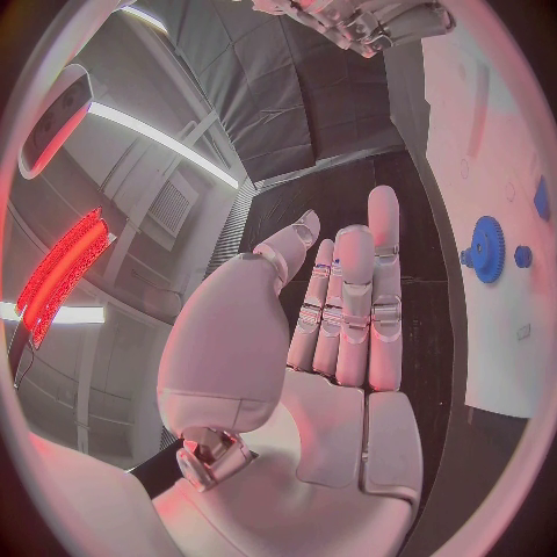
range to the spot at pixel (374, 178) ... 701 millimeters
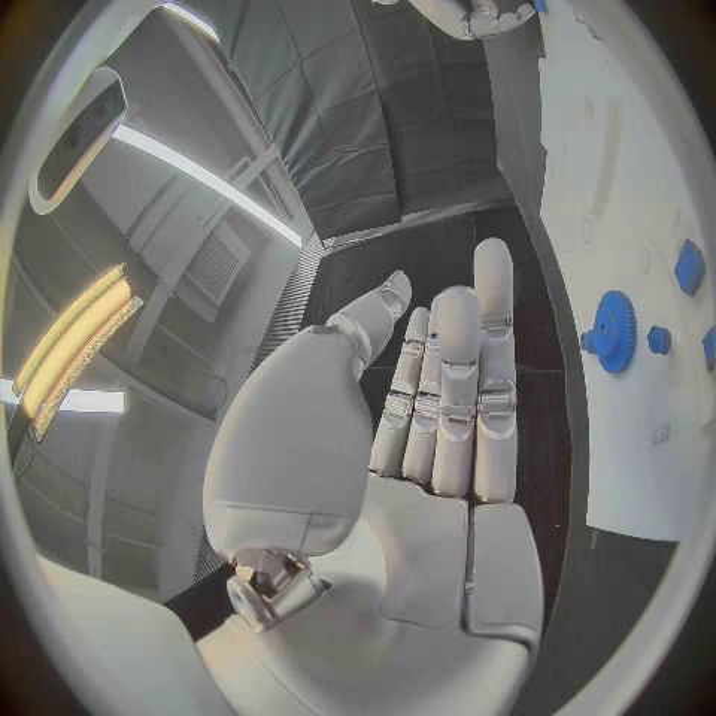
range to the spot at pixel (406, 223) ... 960 millimeters
